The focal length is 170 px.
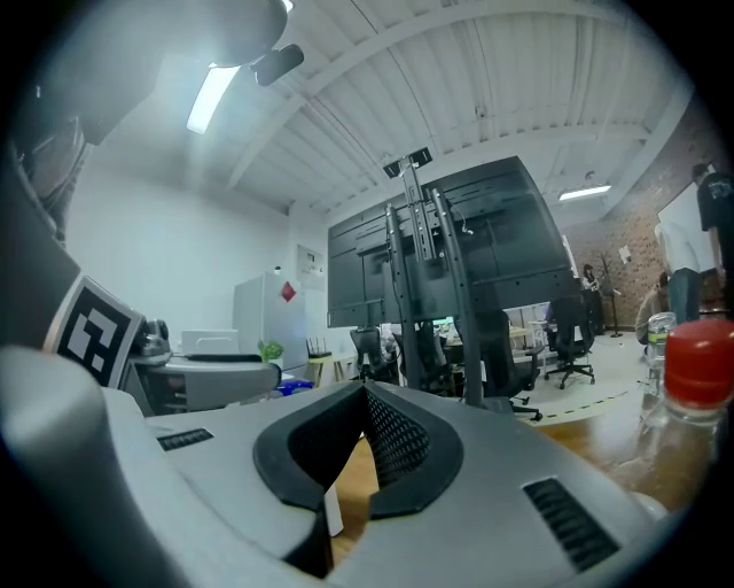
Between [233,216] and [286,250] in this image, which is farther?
[286,250]

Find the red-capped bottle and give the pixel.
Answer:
(692,380)

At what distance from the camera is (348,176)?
2086 mm

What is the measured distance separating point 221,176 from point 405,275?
2.638m

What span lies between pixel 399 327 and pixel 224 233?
2257 millimetres

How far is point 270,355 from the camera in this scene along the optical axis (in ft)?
2.922

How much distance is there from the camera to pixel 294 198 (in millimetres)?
2329

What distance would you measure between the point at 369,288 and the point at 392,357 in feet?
6.681

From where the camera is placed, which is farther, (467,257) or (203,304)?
(203,304)

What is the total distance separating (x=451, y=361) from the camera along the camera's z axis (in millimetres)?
1862

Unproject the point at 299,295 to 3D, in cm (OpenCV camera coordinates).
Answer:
(-67.3, 0.9, 172.0)

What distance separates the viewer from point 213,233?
1529 millimetres

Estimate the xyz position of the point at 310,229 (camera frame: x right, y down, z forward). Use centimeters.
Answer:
(-84.4, -100.0, 249.7)

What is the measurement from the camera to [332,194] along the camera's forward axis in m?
2.399

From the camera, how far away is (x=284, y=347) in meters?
1.446

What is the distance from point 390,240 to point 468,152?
6.903ft

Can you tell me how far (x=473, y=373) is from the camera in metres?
0.482

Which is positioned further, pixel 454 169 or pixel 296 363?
pixel 454 169
